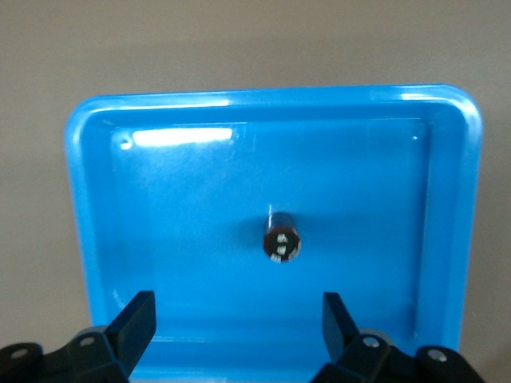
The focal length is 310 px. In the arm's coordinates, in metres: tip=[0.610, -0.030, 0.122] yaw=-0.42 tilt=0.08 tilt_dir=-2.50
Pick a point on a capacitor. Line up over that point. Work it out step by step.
Capacitor: at (282, 245)
Where the gripper would land: (251, 242)
Error right in the picture: about 0.025 m
Error up in the picture: about 0.017 m
Picture right, in the arm's axes = (cos(yaw), sin(yaw)) = (cos(-0.42), sin(-0.42)) = (0.913, -0.408)
Picture up, in the arm's axes = (-sin(yaw), cos(yaw)) = (0.408, 0.913)
Move = error right * picture right + error up * picture up = 0.025 * (0.913, -0.408) + 0.017 * (0.408, 0.913) = (0.030, 0.005) m
Goal = tip + move = (0.610, -0.030) + (0.030, 0.005) = (0.640, -0.025) m
Length of the move = sqrt(0.030^2 + 0.005^2) = 0.030 m
Lined up to begin with (within 0.02 m)? 0.030 >= 0.02, so no
